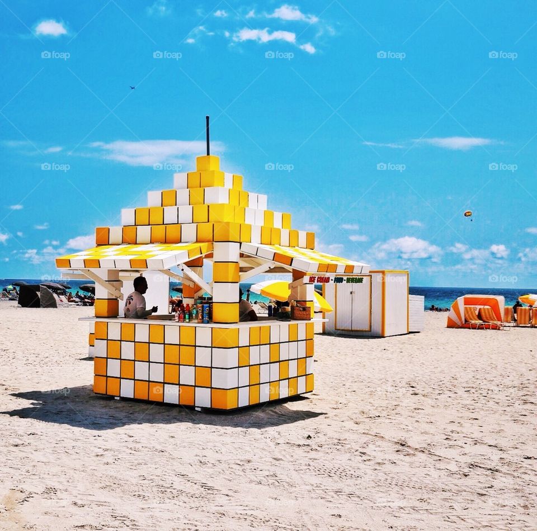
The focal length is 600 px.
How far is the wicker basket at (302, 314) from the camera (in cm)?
958.6
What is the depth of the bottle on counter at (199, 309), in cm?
838.3
